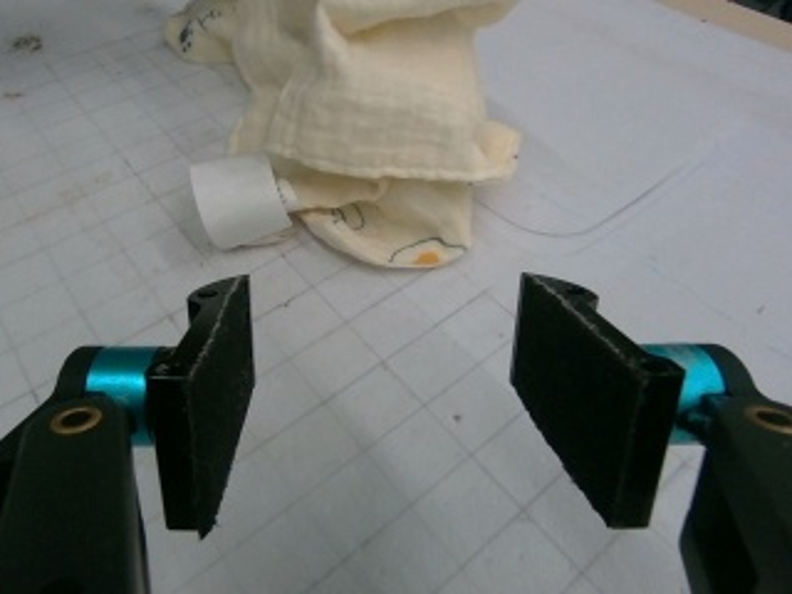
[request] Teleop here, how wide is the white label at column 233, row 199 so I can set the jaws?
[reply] Around 1.1 inches.
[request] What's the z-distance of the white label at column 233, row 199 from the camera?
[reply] Around 7.8 inches.
